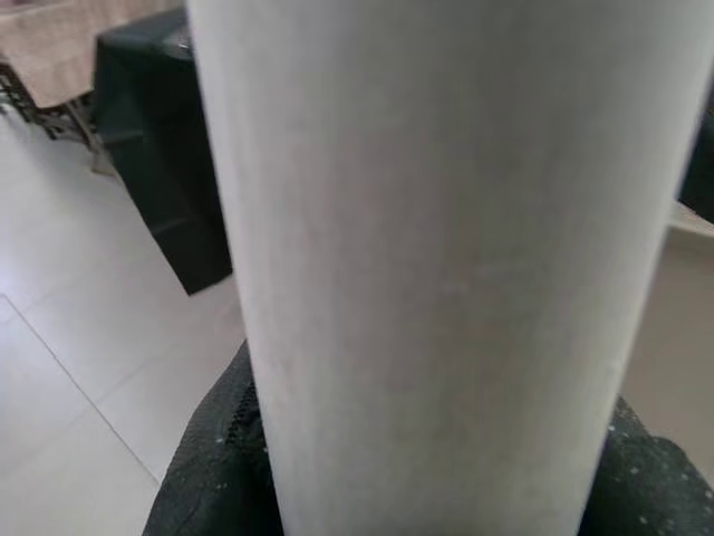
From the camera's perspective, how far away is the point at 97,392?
1.088m

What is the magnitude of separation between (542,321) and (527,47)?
0.027m

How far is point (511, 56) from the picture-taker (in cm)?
3.9

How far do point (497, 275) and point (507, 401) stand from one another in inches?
0.65

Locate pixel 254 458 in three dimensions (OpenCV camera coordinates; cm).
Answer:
(-1.4, 2.7, 6.2)

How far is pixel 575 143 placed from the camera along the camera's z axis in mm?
42

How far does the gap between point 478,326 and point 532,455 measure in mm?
21

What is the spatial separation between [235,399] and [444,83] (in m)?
0.052

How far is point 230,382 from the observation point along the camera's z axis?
0.234 feet

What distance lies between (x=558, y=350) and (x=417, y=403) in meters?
0.017

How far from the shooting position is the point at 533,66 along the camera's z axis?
0.129 feet

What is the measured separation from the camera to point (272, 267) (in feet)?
0.170

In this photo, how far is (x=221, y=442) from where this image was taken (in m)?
0.062

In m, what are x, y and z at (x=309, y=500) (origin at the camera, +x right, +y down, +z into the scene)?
(-0.006, 0.031, 0.059)

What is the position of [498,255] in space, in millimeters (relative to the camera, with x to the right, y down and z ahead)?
(14, -1, 45)

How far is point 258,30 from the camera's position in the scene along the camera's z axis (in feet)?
0.139

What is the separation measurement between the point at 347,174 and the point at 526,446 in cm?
4.0

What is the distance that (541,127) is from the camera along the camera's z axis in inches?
1.61
